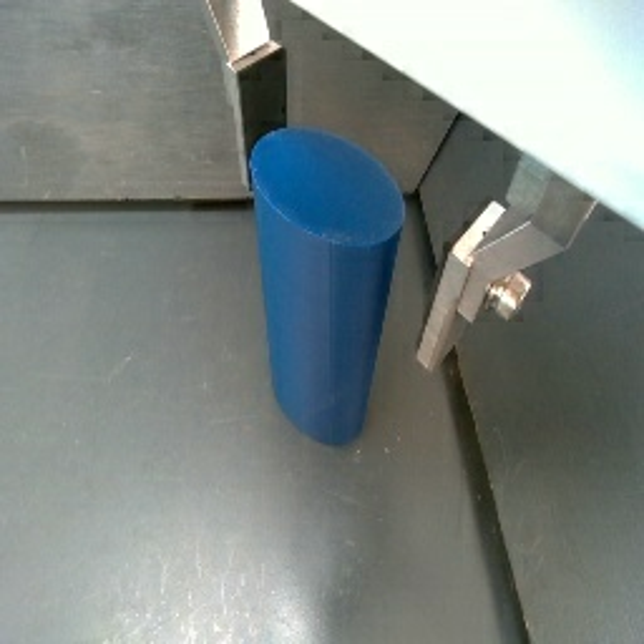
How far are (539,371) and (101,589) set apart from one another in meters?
0.196

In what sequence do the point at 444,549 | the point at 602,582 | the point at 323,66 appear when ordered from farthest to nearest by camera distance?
the point at 323,66, the point at 444,549, the point at 602,582

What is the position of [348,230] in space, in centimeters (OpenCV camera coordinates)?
(1.0, -2.0, 11.2)

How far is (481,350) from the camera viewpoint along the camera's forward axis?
19.3 cm

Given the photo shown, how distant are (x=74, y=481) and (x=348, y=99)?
0.711 ft

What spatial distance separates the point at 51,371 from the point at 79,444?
0.040 metres

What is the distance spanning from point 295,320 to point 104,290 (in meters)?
0.150

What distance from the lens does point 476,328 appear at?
198 millimetres

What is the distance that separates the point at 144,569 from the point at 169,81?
209mm

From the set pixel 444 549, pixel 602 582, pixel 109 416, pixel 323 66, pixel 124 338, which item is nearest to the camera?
pixel 602 582

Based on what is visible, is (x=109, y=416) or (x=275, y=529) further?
(x=109, y=416)

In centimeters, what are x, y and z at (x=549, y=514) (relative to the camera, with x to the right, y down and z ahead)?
(9.1, 5.5, 15.1)

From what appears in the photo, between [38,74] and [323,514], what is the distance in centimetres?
25.9

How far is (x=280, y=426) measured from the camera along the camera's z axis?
0.635 feet

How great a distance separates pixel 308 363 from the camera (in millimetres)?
150

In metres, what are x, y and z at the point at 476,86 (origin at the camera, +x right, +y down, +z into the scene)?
(0.030, -0.033, 0.072)

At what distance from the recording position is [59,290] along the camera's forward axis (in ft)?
0.755

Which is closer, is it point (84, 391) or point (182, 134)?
point (84, 391)

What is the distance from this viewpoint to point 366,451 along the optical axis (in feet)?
0.617

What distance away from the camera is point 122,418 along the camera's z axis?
0.635 ft

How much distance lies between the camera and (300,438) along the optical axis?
0.625 feet

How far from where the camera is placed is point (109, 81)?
24.4 cm

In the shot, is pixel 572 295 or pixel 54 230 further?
pixel 54 230
